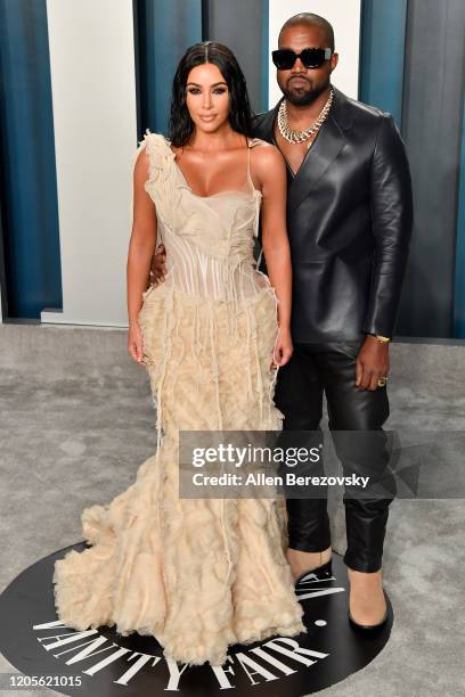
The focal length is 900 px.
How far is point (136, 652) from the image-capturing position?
2570 mm

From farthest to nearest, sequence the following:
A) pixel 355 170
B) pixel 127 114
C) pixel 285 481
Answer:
pixel 127 114 > pixel 285 481 > pixel 355 170

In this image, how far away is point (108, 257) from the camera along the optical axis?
5160mm

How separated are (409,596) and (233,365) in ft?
3.23

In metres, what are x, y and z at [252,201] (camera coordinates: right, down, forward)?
(0.05, -0.40, 2.43)

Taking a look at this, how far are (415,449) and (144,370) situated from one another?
5.41ft

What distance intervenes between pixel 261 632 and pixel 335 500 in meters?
1.13

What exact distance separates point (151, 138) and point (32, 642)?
1.47 m

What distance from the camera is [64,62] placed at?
16.2 ft

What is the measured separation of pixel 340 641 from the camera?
8.56ft

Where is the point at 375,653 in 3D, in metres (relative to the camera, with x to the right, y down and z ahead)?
(0.40, 0.86, 2.56)

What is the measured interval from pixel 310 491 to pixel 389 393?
206cm

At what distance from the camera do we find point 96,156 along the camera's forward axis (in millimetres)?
5023

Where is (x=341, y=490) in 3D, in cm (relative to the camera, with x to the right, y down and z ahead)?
(45, 59, 377)

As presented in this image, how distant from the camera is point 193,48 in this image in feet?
7.70

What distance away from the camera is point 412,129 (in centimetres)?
485

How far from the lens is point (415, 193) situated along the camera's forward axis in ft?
16.2

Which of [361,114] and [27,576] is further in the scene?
[27,576]

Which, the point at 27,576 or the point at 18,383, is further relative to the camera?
the point at 18,383

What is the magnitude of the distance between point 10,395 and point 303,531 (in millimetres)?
2435

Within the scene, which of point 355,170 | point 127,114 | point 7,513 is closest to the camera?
point 355,170

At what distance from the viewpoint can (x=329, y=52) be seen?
238 cm
